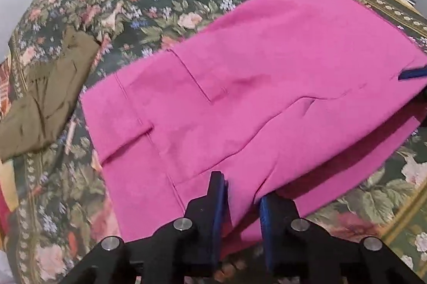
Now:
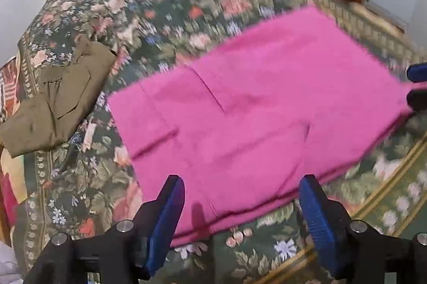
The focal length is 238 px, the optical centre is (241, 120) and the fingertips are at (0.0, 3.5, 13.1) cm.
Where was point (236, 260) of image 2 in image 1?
out of view
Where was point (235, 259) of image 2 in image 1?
out of view
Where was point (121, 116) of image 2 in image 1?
[91, 113]
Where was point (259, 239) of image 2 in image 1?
[254, 274]
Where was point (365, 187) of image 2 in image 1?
[392, 199]
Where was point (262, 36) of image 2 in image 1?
[259, 9]
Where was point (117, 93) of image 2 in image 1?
[93, 87]
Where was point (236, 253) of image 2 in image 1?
out of view
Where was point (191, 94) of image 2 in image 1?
[171, 81]
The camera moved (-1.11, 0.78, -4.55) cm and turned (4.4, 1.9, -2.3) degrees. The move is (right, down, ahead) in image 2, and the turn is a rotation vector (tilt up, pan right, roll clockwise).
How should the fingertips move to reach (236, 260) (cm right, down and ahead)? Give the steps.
In image 1: out of view, so can't triangulate
Depth ≈ 13.4 cm
Right of the camera ≈ -0.3 cm
Down from the camera ≈ 9.1 cm
From the fingertips = (right, down, depth) - fingertips = (-0.3, 9.1, 13.4) - (0.0, 3.5, 13.1) = (-0.3, 5.6, 0.3) cm
Between the fingers? no
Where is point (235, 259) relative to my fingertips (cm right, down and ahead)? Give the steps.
In image 1: out of view, so can't triangulate
Depth ≈ 13.5 cm
Right of the camera ≈ -0.3 cm
Down from the camera ≈ 9.0 cm
From the fingertips = (right, down, depth) - fingertips = (-0.3, 9.0, 13.5) - (0.0, 3.5, 13.1) = (-0.3, 5.5, 0.4) cm
Between the fingers? no
